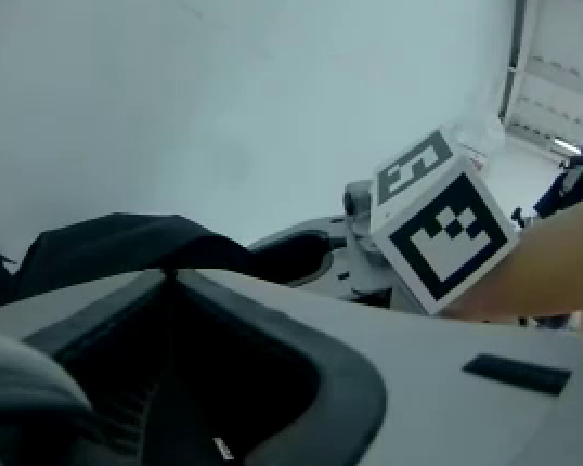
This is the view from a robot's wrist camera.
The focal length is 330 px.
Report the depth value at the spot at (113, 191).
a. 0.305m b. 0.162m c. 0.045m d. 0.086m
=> a
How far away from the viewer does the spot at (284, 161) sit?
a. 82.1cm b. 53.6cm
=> b
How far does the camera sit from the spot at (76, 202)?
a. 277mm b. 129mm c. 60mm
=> a
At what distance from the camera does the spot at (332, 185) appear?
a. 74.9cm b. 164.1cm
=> a
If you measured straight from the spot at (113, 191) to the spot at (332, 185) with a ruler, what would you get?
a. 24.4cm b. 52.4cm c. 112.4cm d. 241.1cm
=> b
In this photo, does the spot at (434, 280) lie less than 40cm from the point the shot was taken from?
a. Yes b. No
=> a
